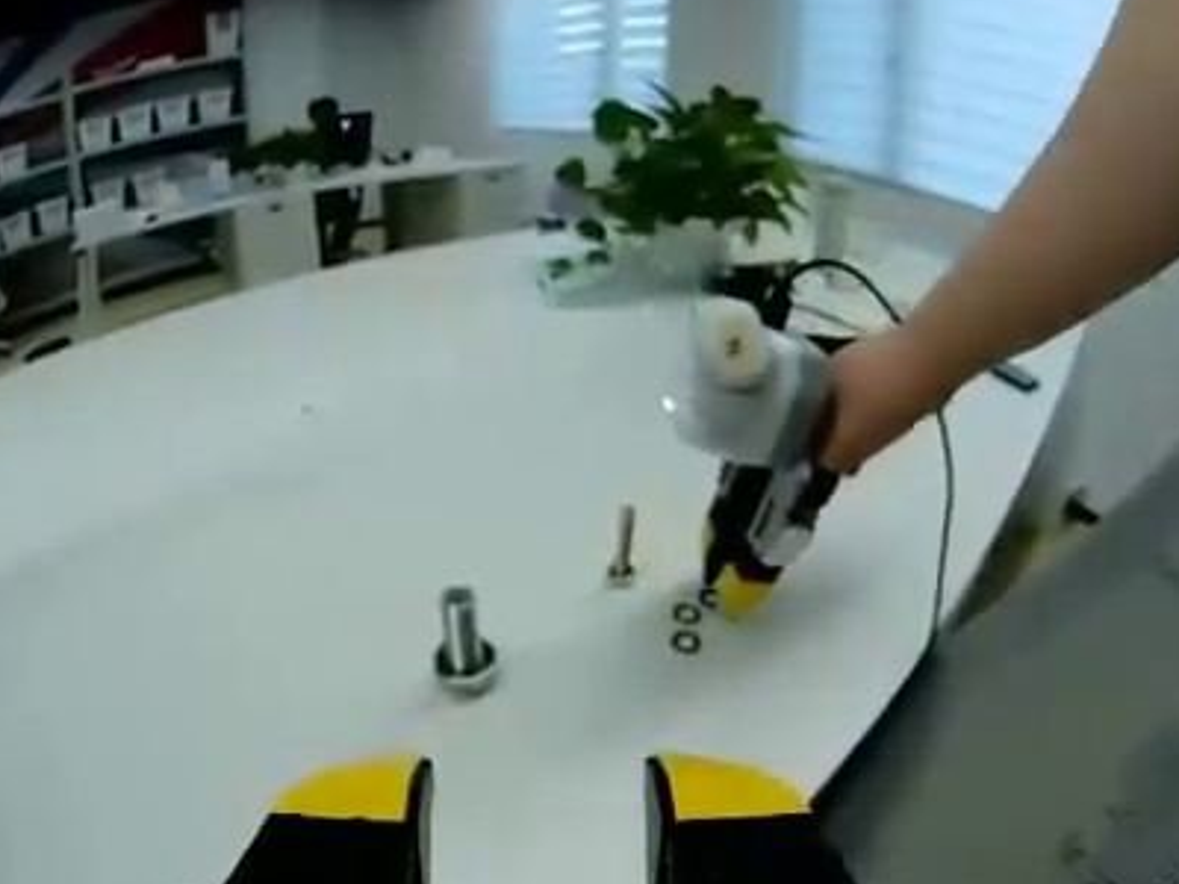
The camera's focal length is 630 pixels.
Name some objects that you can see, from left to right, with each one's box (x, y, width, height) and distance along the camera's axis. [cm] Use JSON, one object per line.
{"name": "white desk", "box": [74, 156, 448, 183], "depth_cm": 266.6}
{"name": "white cabinet", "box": [224, 192, 97, 97], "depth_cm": 267.0}
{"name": "green potted plant", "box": [230, 127, 94, 53], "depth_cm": 282.0}
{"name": "computer monitor", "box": [336, 112, 38, 53], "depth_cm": 325.9}
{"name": "small metal screw", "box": [439, 586, 44, 89], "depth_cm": 33.2}
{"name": "white cabinet", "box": [457, 168, 68, 71], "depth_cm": 334.8}
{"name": "green potted plant", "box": [554, 85, 254, 189], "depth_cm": 86.9}
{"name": "small metal screw", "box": [607, 504, 30, 82], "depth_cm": 41.8}

